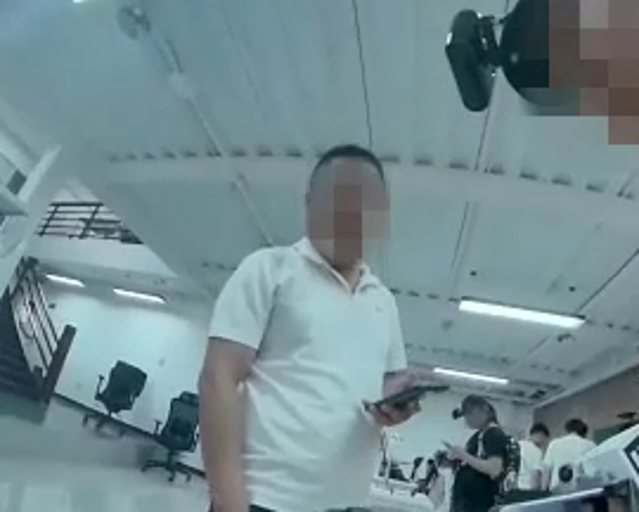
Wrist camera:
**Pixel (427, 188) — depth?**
2.40 m

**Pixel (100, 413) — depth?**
4.77 m

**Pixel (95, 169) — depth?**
3.12 m

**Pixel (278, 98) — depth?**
2.26 m

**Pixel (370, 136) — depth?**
2.34 m

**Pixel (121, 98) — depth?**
2.48 m

